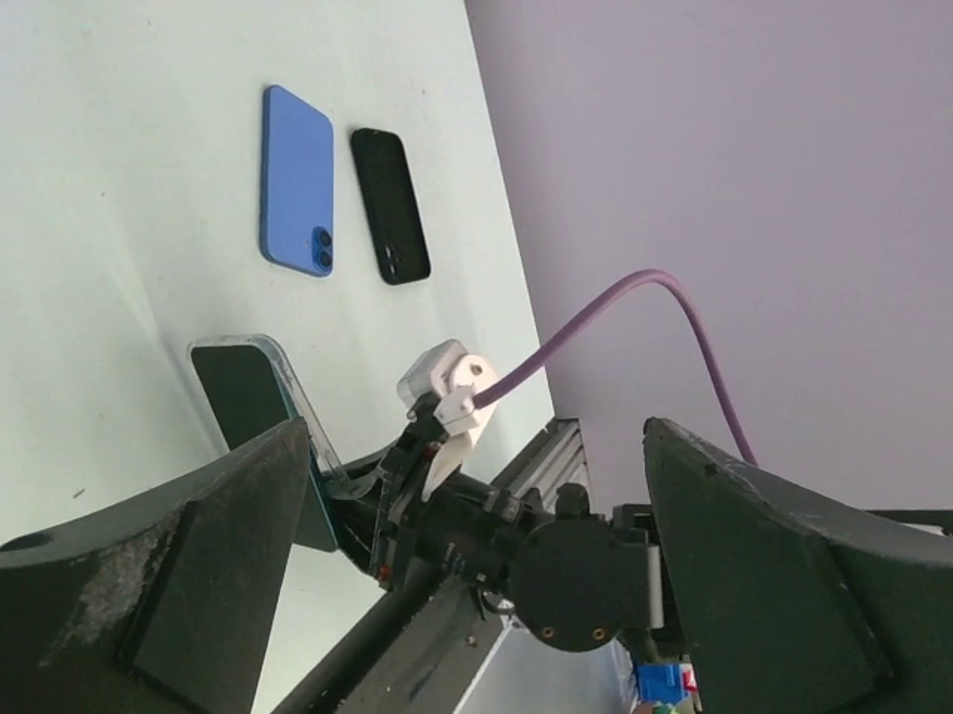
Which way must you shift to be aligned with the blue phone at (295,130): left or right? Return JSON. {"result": "left"}
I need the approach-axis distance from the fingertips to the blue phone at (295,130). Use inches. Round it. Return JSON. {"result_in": 14}
